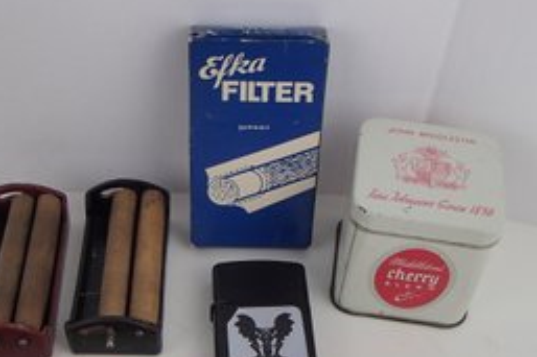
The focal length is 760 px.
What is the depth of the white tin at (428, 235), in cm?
31.6
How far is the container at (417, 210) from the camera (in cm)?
31.6
